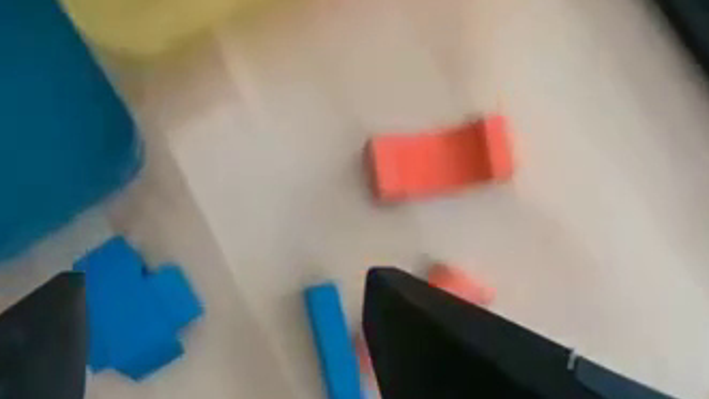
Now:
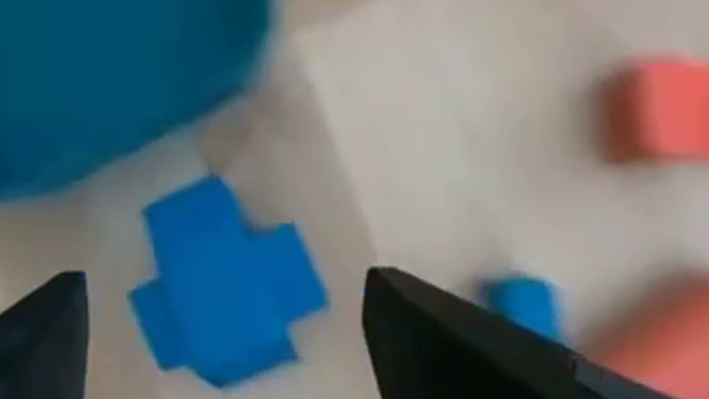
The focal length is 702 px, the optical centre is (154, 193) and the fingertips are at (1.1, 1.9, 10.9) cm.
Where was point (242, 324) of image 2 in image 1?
[146, 333]
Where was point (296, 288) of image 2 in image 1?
[181, 305]
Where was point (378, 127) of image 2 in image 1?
[226, 192]
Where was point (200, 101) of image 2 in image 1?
[101, 190]
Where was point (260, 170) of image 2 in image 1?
[150, 229]
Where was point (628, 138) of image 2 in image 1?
[377, 187]
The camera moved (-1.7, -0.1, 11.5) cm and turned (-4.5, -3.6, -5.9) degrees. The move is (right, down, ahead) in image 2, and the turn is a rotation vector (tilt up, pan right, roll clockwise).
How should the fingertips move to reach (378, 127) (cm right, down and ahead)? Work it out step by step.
In image 1: (226, 192)
Lens distortion: small
Corrected for the turn = (226, 192) rotated by (4.5, 3.6, 5.9) degrees = (274, 146)
Disparity in x = 274 - 378 = -104 px
Pixels from centre = 274 - 154 = 120 px
Depth = (focal length * move right - pixels from centre * move ahead) / disparity = (702 * (-1.7) - 120 * 11.5) / (-104) = (-1193.4 - 1380) / (-104) = -2573.4 / (-104) = 24.7 cm
Right of the camera = (x - centre x) * depth / focal length = (378 - 154) * 24.7 / 702 = 7.9 cm
Down from the camera = (y - centre y) * depth / focal length = (127 - 193) * 24.7 / 702 = -2.3 cm
Offset = (right, down, depth) - fingertips = (7.9, -2.3, 24.7) - (1.1, 1.9, 10.9) = (6.8, -4.2, 13.8) cm
Is that point where the fingertips would close? no
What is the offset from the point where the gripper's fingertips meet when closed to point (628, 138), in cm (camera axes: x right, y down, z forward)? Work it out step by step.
In image 1: (377, 187)
Lens distortion: small
Corrected for the turn = (377, 187) rotated by (4.5, 3.6, 5.9) degrees = (429, 157)
Disparity in x = 429 - 628 = -199 px
Pixels from centre = 429 - 154 = 275 px
Depth = (focal length * move right - pixels from centre * move ahead) / disparity = (702 * (-1.7) - 275 * 11.5) / (-199) = (-1193.4 - 3162.5) / (-199) = -4355.9 / (-199) = 21.9 cm
Right of the camera ~ 15.0 cm
Down from the camera ~ -1.8 cm
Offset = (right, down, depth) - fingertips = (15.0, -1.8, 21.9) - (1.1, 1.9, 10.9) = (13.9, -3.7, 11.0) cm
Is that point where the fingertips would close? no
